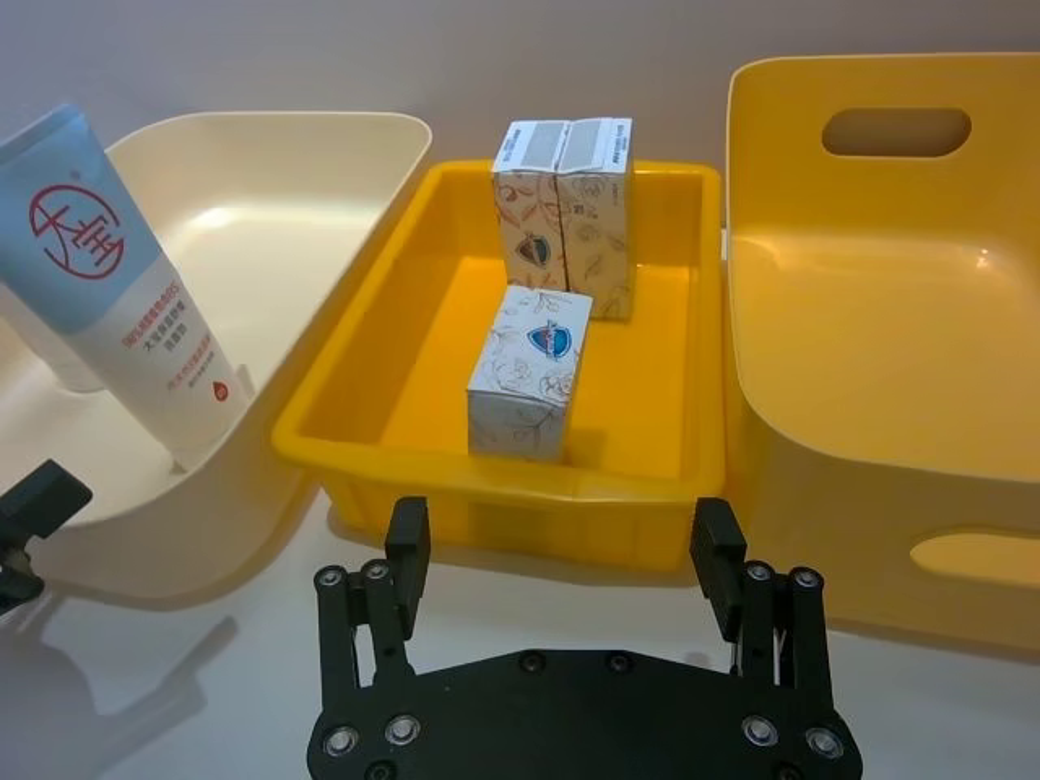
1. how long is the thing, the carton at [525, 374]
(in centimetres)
around 6.7 centimeters
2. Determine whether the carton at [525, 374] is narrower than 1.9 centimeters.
no
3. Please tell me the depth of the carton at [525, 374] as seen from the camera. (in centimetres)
around 22.4 centimeters
